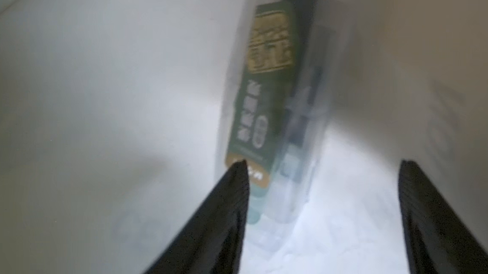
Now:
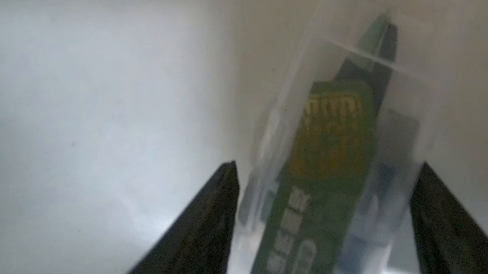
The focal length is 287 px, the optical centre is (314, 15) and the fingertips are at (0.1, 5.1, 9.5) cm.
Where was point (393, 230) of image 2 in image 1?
[330, 113]
